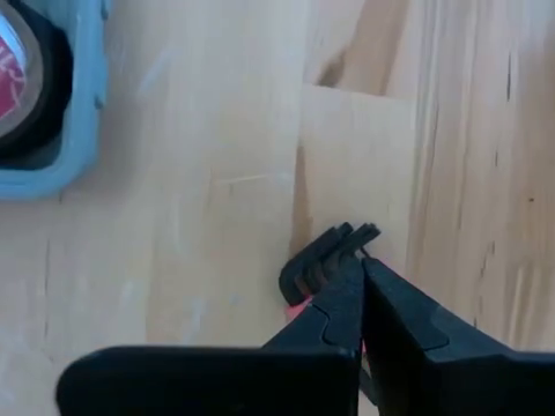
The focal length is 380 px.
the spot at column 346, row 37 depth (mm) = 132
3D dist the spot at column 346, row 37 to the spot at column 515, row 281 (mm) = 114
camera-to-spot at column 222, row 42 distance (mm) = 126
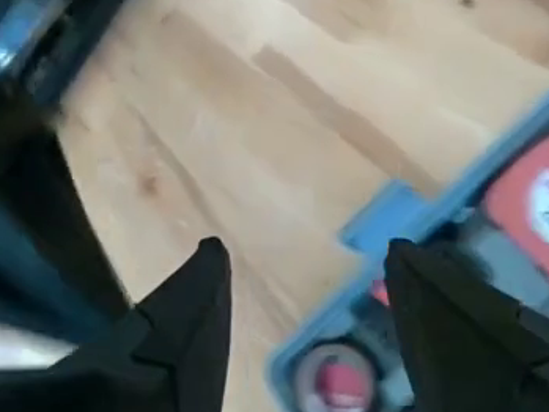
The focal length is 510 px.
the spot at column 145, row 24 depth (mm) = 433
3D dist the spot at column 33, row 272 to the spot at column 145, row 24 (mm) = 335
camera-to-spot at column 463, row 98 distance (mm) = 264
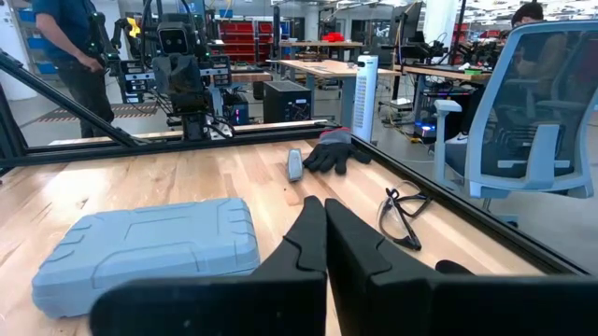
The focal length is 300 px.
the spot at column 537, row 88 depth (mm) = 990
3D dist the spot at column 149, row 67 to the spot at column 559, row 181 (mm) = 1454
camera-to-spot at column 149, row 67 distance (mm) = 536
